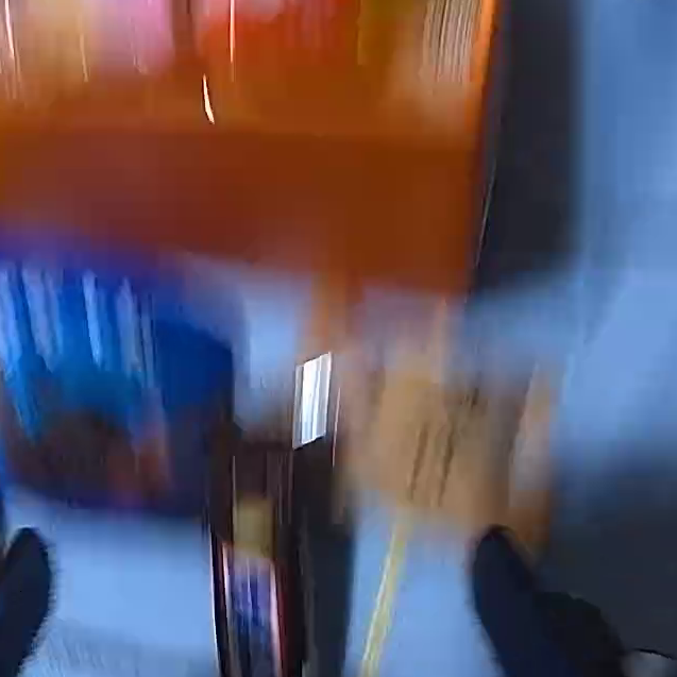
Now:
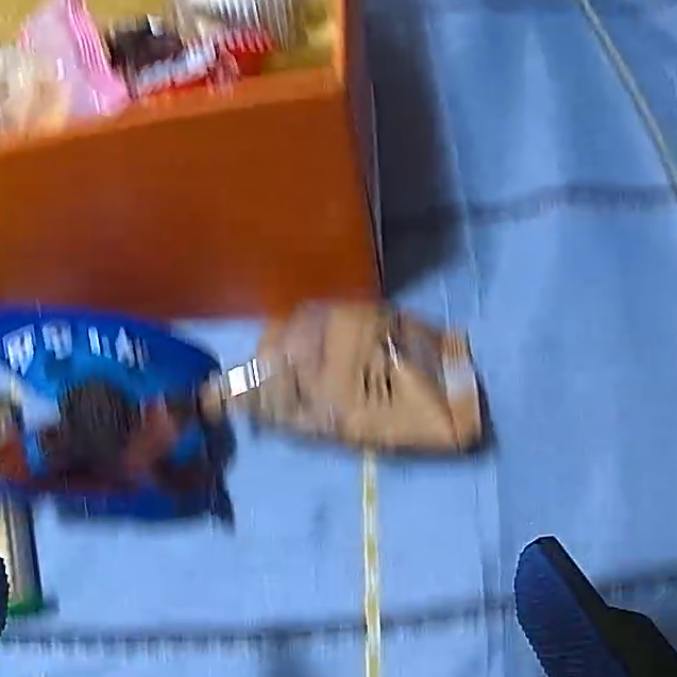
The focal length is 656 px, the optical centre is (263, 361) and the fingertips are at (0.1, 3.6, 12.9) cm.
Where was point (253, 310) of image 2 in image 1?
[301, 267]
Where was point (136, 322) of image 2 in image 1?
[149, 278]
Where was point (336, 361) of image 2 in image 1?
[391, 414]
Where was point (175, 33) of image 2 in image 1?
out of view
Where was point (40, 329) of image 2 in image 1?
[28, 297]
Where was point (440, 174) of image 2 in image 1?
[567, 159]
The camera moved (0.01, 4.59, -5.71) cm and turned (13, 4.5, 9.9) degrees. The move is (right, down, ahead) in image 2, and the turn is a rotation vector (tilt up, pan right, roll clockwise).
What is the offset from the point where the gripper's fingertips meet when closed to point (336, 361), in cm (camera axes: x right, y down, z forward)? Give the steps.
Match in image 1: (391, 414)
Lens distortion: small
With the camera's turn undone = (391, 414) rotated by (-13, -4.5, -9.9) degrees = (363, 547)
Disparity in y = 547 - 361 = 186 px
Pixels from centre = 547 - 361 = 186 px
Depth = (focal length * move down - pixels from centre * move ahead) / disparity = (656 * 4.59 - 186 * (-5.71)) / 186 = (3011.04 - (-1062.06)) / 186 = 4073.1 / 186 = 21.9 cm
Right of the camera = (x - centre x) * depth / focal length = (336 - 263) * 21.9 / 656 = 2.4 cm
Down from the camera = (y - centre y) * depth / focal length = (361 - 361) * 21.9 / 656 = 0.0 cm
Offset = (right, down, depth) - fingertips = (2.4, 0.0, 21.9) - (0.1, 3.6, 12.9) = (2.3, -3.6, 9.0) cm
Would closing now pinch that exact spot? no
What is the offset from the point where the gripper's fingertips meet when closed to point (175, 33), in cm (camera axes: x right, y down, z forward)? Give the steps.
Match in image 1: out of view, so can't triangulate
Depth ~ 26.6 cm
Right of the camera ~ -4.0 cm
Down from the camera ~ -14.7 cm
Offset = (right, down, depth) - fingertips = (-4.0, -14.7, 26.6) - (0.1, 3.6, 12.9) = (-4.1, -18.3, 13.7) cm
Would closing now pinch that exact spot? no
